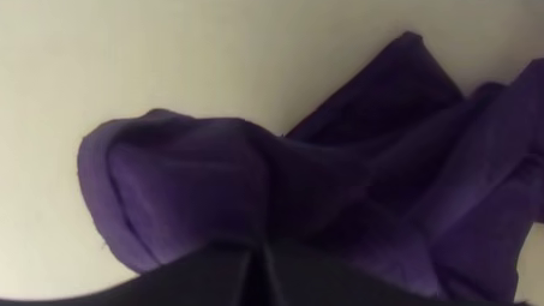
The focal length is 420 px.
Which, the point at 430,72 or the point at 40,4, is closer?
the point at 40,4

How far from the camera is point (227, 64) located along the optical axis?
0.337m

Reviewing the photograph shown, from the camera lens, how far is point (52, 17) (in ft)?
0.964

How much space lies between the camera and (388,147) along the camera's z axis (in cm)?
35.4

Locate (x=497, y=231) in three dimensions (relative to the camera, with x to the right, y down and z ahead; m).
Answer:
(0.217, 0.076, 0.351)

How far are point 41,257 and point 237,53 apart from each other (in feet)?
0.735

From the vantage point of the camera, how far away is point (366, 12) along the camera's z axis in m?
0.425

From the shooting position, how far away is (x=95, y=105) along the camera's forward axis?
0.930 ft

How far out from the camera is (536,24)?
59.6 centimetres

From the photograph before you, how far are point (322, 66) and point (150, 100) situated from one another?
0.525 feet

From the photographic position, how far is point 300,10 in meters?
0.390

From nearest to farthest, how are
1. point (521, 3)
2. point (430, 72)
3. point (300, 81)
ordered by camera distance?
point (300, 81) → point (430, 72) → point (521, 3)

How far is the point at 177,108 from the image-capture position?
306 millimetres

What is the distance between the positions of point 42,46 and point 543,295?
1.834 feet

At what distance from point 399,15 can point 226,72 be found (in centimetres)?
23.5

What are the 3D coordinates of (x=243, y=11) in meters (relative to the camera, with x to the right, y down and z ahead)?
(-0.026, -0.129, 0.363)

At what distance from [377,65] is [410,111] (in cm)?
5.4

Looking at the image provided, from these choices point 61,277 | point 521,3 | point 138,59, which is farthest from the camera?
point 521,3

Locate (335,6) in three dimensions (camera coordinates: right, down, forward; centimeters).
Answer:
(6.7, -15.2, 41.0)

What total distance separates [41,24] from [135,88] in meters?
0.101

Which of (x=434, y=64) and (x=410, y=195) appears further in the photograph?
(x=434, y=64)

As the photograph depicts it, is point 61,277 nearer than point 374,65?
Yes

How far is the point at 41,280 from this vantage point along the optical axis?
0.751 ft
